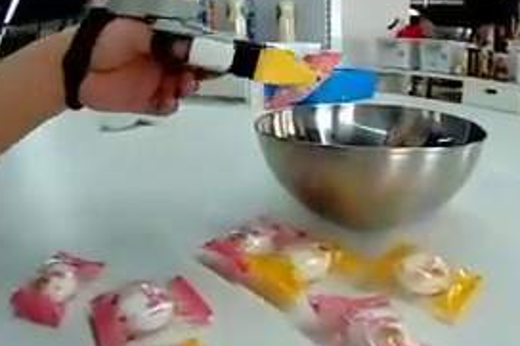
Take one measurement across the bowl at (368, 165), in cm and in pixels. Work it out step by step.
Actual size ≈ 15.7 cm
Edges: (270, 167), (475, 167)
Size in pixels = 475 - 270 = 205 px
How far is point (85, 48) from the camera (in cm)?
26.2
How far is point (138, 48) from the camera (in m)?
0.274
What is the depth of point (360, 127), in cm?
41.9
